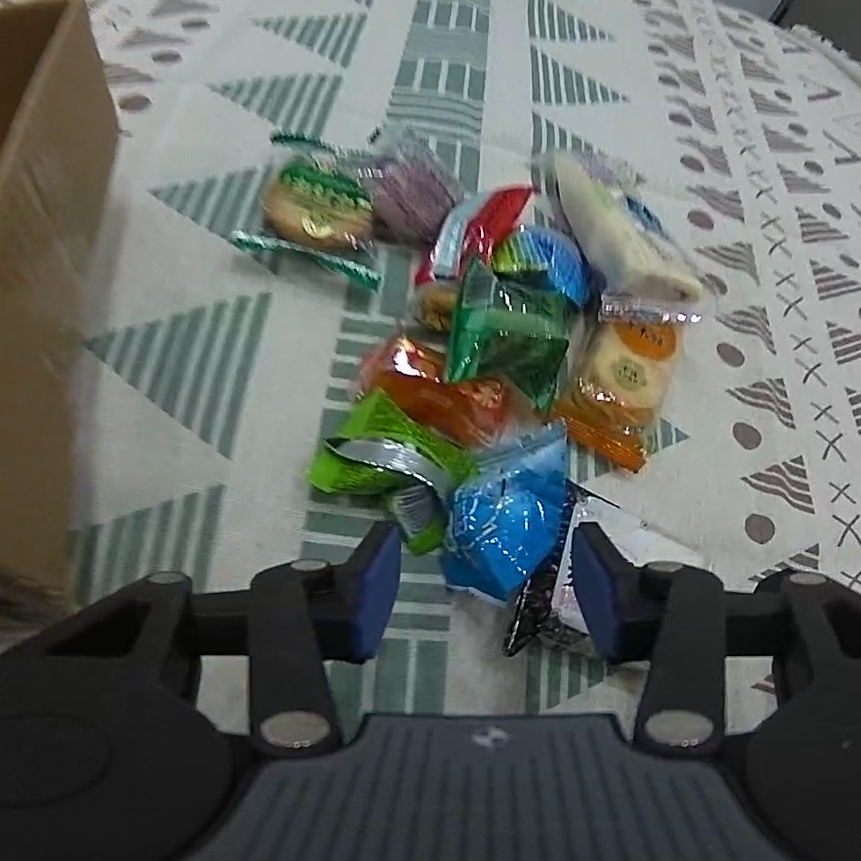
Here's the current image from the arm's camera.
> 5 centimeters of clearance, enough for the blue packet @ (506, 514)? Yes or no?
yes
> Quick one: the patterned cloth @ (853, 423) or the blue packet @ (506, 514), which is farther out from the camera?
the patterned cloth
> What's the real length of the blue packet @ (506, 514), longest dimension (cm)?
5.0 centimeters
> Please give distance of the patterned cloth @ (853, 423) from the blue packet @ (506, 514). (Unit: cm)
21.9 centimeters
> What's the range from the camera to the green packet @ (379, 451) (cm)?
19.8 centimeters
